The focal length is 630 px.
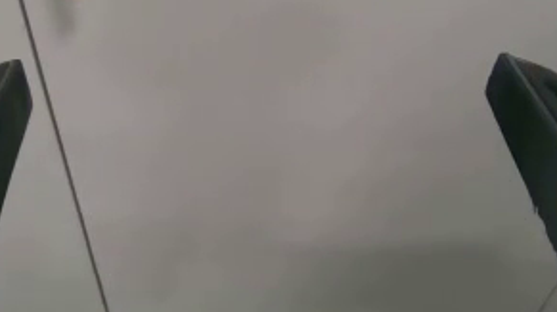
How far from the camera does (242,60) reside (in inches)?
14.10

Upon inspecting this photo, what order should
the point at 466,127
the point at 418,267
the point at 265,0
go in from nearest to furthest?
1. the point at 265,0
2. the point at 466,127
3. the point at 418,267

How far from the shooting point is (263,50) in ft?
1.158

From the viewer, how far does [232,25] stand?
338 millimetres

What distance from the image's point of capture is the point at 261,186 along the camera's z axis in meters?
0.451

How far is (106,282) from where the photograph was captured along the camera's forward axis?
1.798 ft

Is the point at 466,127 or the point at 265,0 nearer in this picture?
the point at 265,0

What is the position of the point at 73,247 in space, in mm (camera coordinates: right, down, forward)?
(-169, 75, 502)

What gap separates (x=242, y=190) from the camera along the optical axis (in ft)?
1.489

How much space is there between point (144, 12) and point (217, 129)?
10.1 cm

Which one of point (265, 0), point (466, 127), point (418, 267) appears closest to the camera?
point (265, 0)

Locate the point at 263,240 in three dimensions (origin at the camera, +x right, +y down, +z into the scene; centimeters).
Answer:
(-1.4, 6.7, 50.5)

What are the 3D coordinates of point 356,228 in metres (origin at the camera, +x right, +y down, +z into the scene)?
(0.059, 0.056, 0.500)

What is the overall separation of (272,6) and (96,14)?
9.5cm

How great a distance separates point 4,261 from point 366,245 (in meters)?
0.303

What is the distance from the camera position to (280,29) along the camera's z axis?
1.124ft

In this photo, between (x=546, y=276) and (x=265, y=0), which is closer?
(x=265, y=0)

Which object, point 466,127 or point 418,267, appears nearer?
point 466,127

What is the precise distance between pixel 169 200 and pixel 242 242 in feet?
0.261

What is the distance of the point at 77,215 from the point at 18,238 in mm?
64

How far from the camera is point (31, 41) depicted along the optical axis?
13.24 inches

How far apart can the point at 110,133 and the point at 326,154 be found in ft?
0.476

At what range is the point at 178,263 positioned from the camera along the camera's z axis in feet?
1.732
